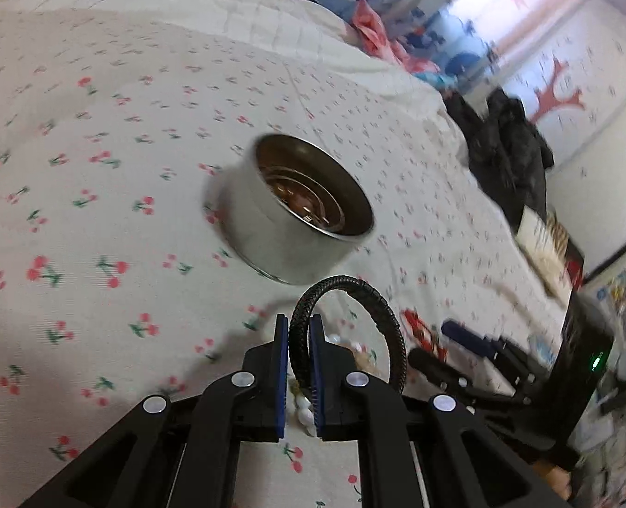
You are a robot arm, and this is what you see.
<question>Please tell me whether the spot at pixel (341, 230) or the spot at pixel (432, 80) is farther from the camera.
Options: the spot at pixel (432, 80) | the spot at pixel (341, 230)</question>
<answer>the spot at pixel (432, 80)</answer>
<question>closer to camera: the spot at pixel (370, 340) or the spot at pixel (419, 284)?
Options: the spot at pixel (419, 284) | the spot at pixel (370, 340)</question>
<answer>the spot at pixel (370, 340)</answer>
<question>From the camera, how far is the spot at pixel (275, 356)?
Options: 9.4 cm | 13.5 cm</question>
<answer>9.4 cm</answer>
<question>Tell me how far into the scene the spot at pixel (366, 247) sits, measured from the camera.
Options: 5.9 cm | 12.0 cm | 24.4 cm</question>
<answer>24.4 cm</answer>
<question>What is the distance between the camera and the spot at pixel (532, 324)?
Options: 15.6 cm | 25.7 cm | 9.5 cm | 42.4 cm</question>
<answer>42.4 cm</answer>
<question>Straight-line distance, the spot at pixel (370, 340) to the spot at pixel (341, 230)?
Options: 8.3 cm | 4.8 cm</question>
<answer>8.3 cm</answer>
